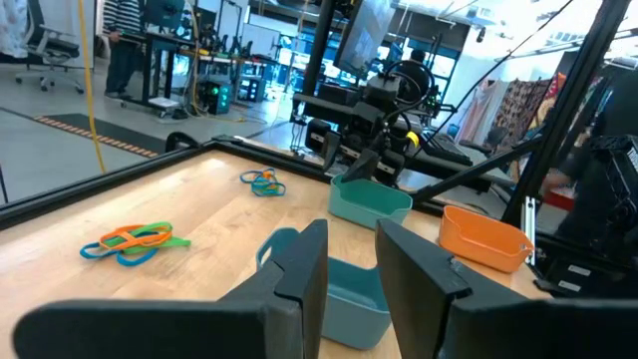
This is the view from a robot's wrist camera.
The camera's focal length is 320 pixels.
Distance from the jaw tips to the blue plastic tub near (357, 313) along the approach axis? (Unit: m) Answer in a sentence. Measured along the approach axis, the fingertips are short of the blue plastic tub near (357, 313) by 0.142 m.
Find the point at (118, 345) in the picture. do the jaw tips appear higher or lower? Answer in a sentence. The jaw tips are higher in the picture.
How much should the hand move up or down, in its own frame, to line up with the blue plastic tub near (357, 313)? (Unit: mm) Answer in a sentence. The gripper's vertical error to the blue plastic tub near (357, 313), expressed in its own frame, is 160 mm down.
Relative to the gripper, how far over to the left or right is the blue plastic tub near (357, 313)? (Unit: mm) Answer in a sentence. To be in line with the blue plastic tub near (357, 313), the fingertips should slide 22 mm right.
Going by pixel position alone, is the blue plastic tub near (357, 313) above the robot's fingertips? No.
